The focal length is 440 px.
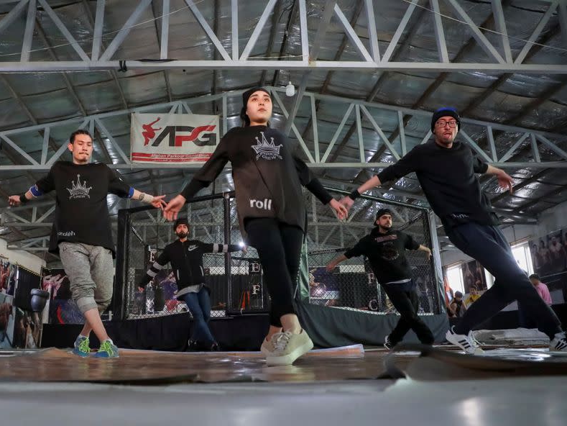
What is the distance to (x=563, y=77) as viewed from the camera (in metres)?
7.95

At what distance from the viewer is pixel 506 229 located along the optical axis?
665 inches

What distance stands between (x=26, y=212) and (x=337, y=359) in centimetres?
1447

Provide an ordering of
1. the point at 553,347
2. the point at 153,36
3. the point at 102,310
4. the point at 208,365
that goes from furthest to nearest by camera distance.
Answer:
the point at 153,36 → the point at 102,310 → the point at 553,347 → the point at 208,365

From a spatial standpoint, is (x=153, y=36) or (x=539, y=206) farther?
(x=539, y=206)

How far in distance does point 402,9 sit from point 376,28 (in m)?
0.69

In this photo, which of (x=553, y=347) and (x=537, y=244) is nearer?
(x=553, y=347)

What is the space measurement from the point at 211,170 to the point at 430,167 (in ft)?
4.52

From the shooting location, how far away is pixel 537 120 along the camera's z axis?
9400 millimetres

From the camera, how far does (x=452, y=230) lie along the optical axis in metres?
2.62

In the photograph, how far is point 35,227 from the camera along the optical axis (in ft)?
48.5

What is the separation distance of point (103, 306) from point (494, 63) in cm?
569

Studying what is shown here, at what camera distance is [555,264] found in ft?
41.3

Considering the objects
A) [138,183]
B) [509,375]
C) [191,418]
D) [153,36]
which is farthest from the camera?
[138,183]

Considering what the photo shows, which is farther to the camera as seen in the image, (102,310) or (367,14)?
(367,14)

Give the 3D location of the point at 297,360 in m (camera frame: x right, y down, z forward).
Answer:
(0.07, 0.71, 2.13)

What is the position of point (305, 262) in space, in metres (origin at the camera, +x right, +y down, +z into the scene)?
(0.24, 0.54, 4.90)

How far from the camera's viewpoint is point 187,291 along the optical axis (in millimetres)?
4723

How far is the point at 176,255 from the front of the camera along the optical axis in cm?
485

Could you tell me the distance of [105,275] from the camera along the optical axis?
9.67ft

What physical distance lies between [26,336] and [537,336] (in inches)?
583

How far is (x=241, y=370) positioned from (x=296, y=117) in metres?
11.2

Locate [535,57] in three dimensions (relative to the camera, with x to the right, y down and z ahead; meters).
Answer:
(4.29, -2.64, 7.55)
